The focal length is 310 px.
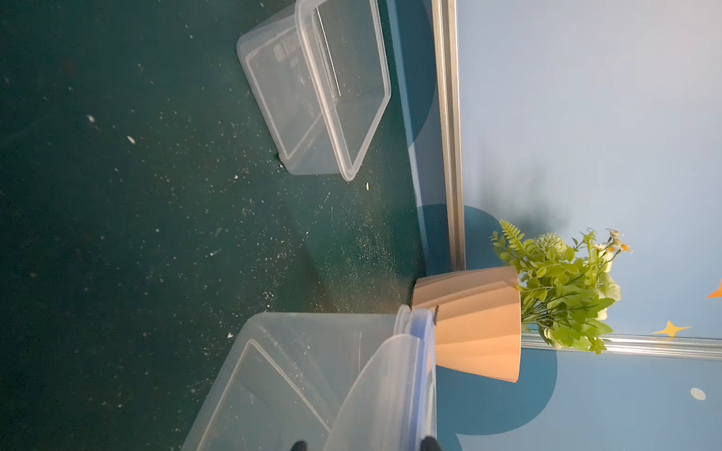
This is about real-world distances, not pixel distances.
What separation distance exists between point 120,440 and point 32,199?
0.08m

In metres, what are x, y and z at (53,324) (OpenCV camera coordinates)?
(-0.091, 0.027, 0.090)

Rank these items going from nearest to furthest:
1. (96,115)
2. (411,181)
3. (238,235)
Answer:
(96,115)
(238,235)
(411,181)

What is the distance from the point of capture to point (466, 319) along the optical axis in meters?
0.49

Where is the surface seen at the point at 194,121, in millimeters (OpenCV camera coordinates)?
(-72, -41, 141)

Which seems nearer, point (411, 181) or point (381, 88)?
point (381, 88)

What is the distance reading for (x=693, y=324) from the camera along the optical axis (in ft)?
2.12

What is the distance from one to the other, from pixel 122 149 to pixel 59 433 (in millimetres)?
86

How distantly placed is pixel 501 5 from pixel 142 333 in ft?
1.69

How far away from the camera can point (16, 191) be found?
0.282 feet

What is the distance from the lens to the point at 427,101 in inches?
20.15

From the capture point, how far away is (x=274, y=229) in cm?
19.1

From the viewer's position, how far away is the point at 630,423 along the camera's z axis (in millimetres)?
605

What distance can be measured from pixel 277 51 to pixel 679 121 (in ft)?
1.85

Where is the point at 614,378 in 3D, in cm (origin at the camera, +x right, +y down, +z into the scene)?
(57.8, 32.6, 67.2)

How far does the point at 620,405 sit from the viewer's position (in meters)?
0.63

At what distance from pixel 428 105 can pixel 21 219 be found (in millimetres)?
501

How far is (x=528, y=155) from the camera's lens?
527mm

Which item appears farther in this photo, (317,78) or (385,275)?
(385,275)

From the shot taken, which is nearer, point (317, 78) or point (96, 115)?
point (96, 115)

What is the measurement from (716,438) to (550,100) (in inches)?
27.36

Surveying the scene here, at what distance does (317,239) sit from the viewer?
0.784 ft

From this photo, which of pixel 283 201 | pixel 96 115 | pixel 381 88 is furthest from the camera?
pixel 381 88
